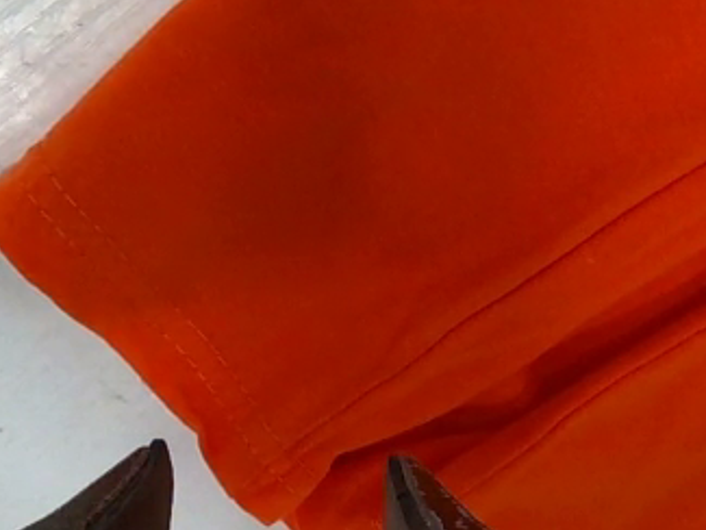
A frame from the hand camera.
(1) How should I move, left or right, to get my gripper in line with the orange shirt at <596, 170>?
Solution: right
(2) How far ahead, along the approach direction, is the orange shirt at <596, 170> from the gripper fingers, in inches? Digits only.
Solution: 2.5
